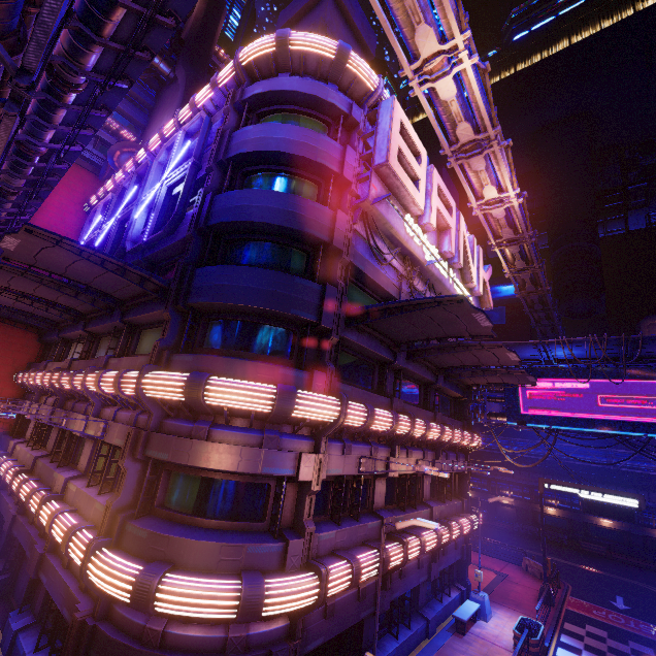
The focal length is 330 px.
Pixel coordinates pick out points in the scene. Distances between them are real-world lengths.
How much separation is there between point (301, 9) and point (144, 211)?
13462mm

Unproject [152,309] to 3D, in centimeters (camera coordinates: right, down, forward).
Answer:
(-666, -68, 1251)

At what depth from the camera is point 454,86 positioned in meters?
14.7

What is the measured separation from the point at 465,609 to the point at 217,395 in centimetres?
1783

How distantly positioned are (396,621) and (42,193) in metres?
27.4

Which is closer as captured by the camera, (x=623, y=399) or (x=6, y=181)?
(x=6, y=181)

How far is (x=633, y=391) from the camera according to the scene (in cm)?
2123

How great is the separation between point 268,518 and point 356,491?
4.70 m

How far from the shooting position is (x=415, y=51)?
1408cm

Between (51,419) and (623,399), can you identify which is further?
(623,399)

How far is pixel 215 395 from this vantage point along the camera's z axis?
8.79m

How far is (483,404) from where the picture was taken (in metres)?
27.9

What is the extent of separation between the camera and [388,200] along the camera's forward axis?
1222 centimetres

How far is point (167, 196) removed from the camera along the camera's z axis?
1503 cm

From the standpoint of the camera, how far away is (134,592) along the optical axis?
7.47 m

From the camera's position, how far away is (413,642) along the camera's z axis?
556 inches

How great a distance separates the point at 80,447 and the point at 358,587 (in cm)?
1286

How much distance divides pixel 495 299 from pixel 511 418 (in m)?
44.1

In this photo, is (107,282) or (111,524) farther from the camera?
(107,282)

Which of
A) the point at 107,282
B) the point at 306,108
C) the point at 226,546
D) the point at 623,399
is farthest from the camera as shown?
the point at 623,399

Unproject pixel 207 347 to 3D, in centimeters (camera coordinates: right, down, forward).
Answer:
(-396, 63, 1089)

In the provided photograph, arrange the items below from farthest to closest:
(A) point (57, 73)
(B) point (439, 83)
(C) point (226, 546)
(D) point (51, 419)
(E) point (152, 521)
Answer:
(D) point (51, 419) > (B) point (439, 83) > (A) point (57, 73) > (E) point (152, 521) > (C) point (226, 546)

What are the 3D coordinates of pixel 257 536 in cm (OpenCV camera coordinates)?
(-191, 566, 894)
